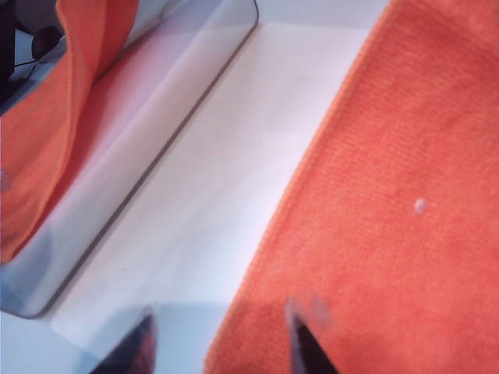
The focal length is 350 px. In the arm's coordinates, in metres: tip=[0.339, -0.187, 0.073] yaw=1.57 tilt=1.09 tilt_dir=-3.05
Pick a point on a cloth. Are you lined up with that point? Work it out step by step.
Cloth: at (383, 229)
Going straight down, the gripper lands at: (246, 351)
Offset right in the picture ≈ 0.054 m
Offset up in the picture ≈ 0.044 m
Picture right, in the arm's axes = (cos(yaw), sin(yaw)) = (cos(1.57), sin(1.57)) = (0.001, 1.000)
Picture up, in the arm's axes = (-sin(yaw), cos(yaw)) = (-1.000, 0.001)
Move = offset right × picture right + offset up × picture up = 0.054 × (0.001, 1.000) + 0.044 × (-1.000, 0.001) = (-0.044, 0.054) m
Goal = tip + move = (0.339, -0.187) + (-0.044, 0.054) = (0.295, -0.133) m
Distance to move = √((-0.044)² + 0.054²) = 0.070 m
Lined up (within 0.02 m)? 0.070 ≥ 0.02, so no
